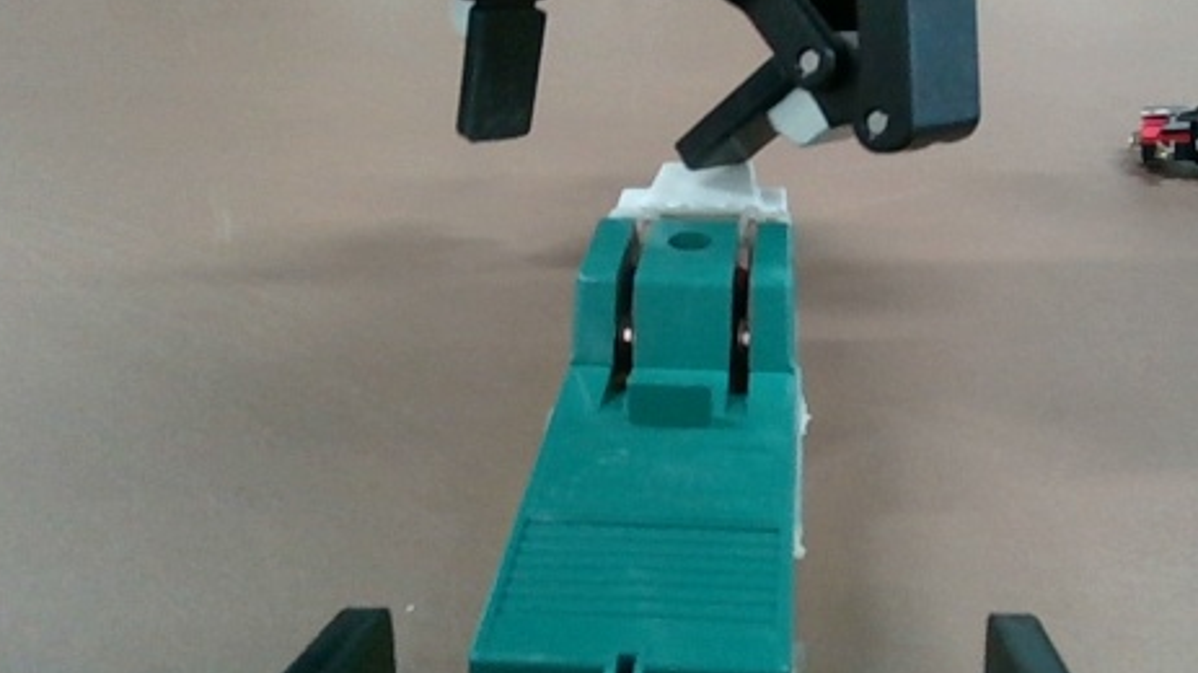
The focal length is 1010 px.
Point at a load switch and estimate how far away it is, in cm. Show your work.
Location: (653, 537)
Endpoints: (530, 481), (801, 491)
Span in the image = √((801 − 530)² + (491 − 481)²) = 271 px
Physical span ≈ 4.3 cm
Depth = focal length × physical span / span in the image = 1010 × 4.3 / 271 = 16.0 cm
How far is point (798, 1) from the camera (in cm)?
19.6
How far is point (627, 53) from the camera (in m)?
0.482
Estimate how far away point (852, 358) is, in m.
0.248
